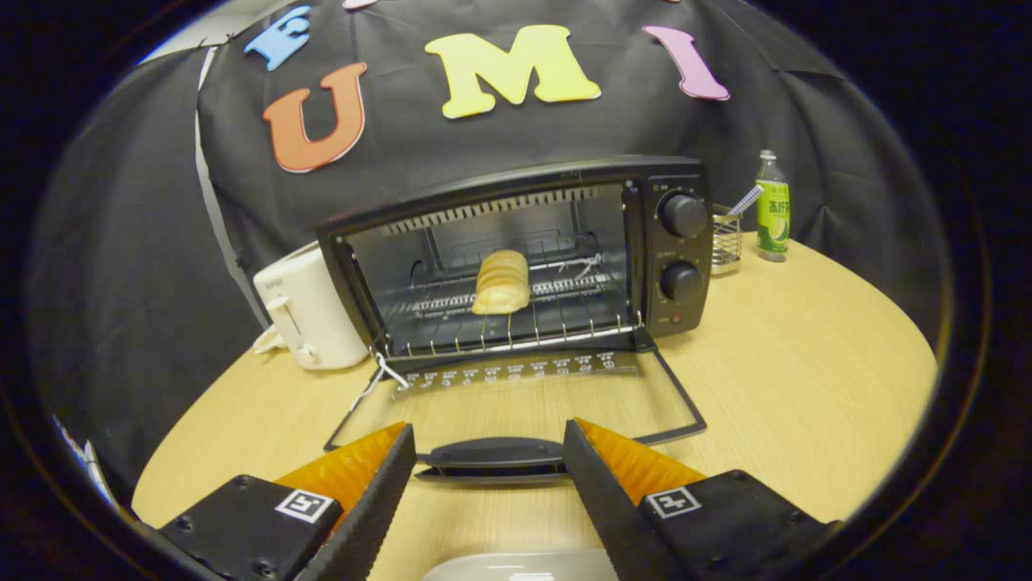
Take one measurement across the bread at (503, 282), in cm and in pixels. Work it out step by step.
Physical size ≈ 4.4 cm
Edge pixels: (477, 282), (528, 282)
Size in the image = 528 − 477 = 51 px
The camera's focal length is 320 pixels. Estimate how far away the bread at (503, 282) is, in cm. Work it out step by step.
Depth = focal length × physical size ÷ size in the image = 320 × 4.4 ÷ 51 = 27.6 cm
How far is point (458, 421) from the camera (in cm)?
24.7
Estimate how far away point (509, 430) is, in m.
0.226
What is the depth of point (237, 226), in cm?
64.7
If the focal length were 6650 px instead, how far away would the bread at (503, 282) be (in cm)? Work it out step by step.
Depth = focal length × physical size ÷ size in the image = 6650 × 4.4 ÷ 51 = 573.7 cm
